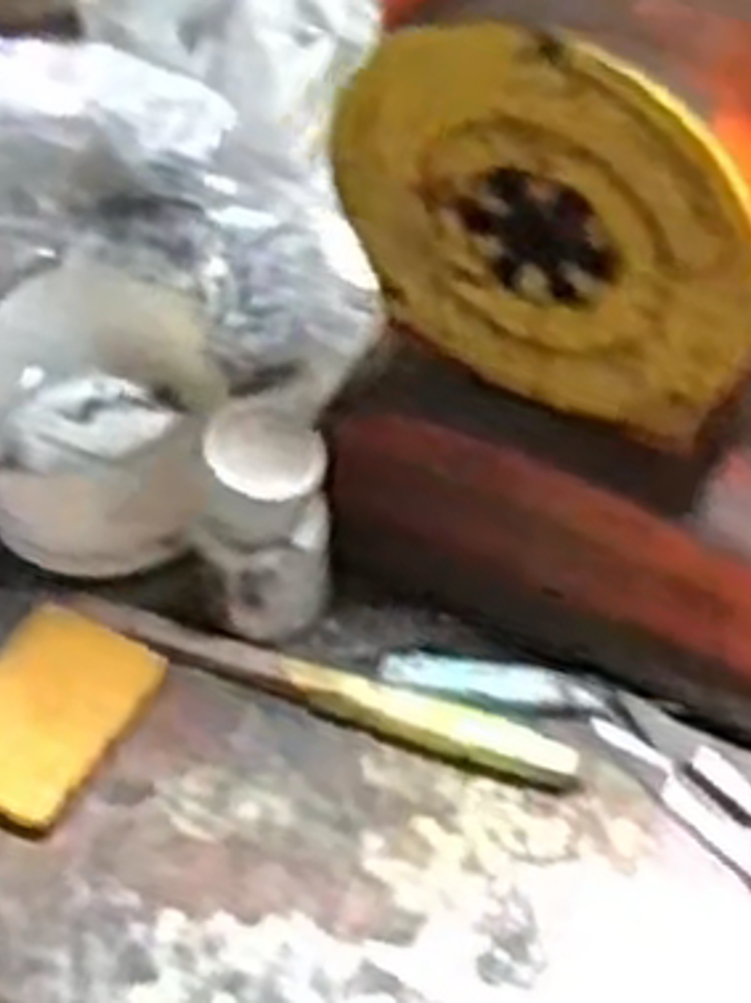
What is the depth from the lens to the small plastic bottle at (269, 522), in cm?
59.1
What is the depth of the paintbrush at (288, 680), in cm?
60.0
